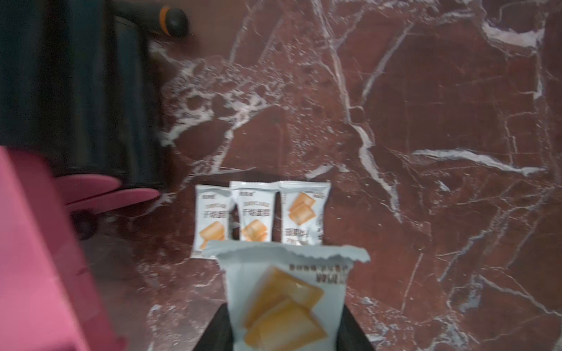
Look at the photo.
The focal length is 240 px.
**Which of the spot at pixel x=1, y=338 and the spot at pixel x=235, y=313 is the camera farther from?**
the spot at pixel x=1, y=338

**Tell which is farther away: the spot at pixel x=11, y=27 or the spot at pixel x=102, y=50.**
the spot at pixel x=102, y=50

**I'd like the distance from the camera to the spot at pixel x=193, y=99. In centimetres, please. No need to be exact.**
about 31 cm

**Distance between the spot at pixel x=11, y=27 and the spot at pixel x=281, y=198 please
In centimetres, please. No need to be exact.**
about 23 cm

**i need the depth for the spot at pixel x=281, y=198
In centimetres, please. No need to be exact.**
about 27 cm

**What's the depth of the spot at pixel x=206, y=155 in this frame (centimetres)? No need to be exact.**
about 29 cm

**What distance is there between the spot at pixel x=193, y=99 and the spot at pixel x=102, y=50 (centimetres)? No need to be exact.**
about 11 cm

